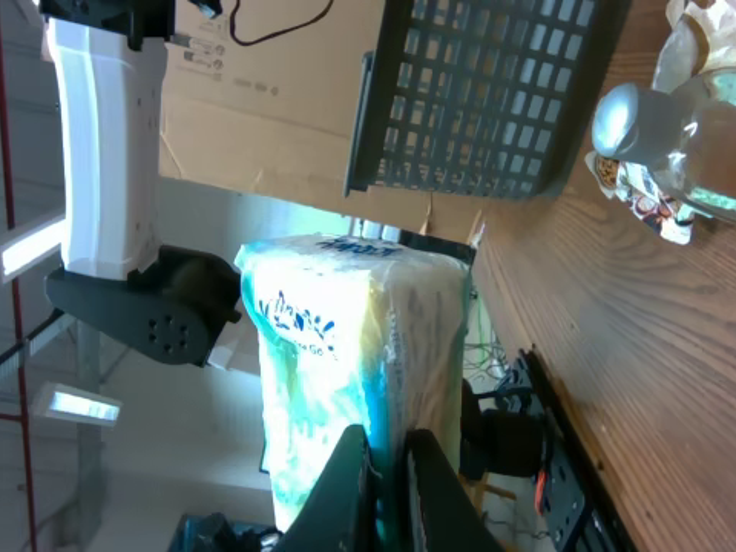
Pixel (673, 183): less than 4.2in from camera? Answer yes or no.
no
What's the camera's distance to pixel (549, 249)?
68.4cm
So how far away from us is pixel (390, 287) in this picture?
9.7cm
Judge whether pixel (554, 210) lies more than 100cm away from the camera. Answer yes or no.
no
